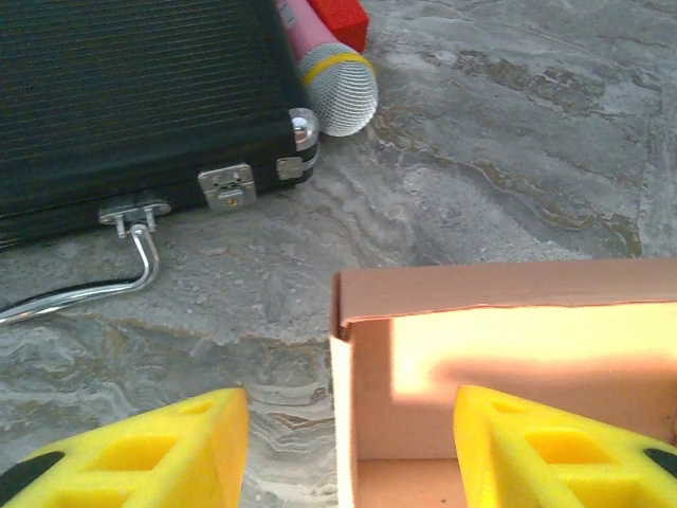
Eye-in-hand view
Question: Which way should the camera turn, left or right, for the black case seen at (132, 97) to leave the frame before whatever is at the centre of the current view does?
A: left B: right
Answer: B

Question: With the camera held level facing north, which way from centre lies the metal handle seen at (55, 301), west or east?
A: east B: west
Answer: B

